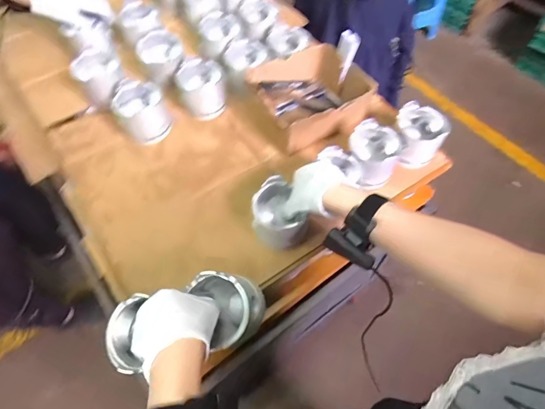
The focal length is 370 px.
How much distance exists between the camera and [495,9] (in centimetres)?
199.7

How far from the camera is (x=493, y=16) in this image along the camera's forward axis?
2021 mm

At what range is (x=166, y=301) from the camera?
40.7 centimetres

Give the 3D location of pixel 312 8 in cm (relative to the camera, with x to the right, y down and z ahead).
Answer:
(11.3, -55.2, 103.0)

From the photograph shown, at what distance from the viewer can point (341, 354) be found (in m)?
1.135

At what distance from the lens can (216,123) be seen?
745 millimetres

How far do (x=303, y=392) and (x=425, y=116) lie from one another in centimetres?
90.1

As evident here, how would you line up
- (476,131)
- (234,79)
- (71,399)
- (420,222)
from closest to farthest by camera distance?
(420,222) < (234,79) < (71,399) < (476,131)

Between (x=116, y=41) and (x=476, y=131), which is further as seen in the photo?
(x=476, y=131)

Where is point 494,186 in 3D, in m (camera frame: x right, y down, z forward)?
(1.026, -0.081, 1.693)

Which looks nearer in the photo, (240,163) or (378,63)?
(240,163)

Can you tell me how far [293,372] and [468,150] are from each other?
4.267 feet

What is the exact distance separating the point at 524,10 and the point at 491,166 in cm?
109.2

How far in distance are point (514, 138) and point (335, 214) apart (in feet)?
7.257

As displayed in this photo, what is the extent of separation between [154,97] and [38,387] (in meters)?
1.205

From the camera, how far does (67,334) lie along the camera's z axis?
1390 mm

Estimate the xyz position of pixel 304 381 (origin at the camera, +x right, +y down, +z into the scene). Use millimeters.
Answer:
(102, 558, 1149)

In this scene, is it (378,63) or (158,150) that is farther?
(378,63)

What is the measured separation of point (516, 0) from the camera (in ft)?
6.705

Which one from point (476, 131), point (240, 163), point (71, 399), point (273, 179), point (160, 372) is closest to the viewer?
point (160, 372)

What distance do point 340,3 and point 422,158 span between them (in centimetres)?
51.4

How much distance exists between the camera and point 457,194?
1.711 meters

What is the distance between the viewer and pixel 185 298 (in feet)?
1.373
